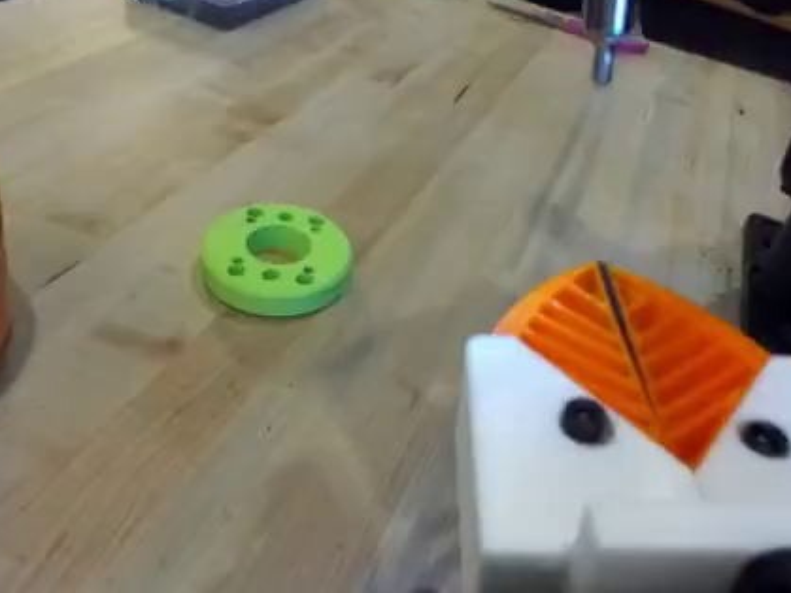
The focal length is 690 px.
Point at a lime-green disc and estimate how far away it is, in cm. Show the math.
Position in the image: (276, 246)
Endpoints: (202, 260), (352, 260)
Size in pixels = 352 - 202 = 150 px
Real size ≈ 8.4 cm
Distance = focal length · real size / size in pixels = 690 · 8.4 / 150 = 38.6 cm
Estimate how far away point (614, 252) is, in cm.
50.6
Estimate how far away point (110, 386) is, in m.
0.332
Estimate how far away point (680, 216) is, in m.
0.567
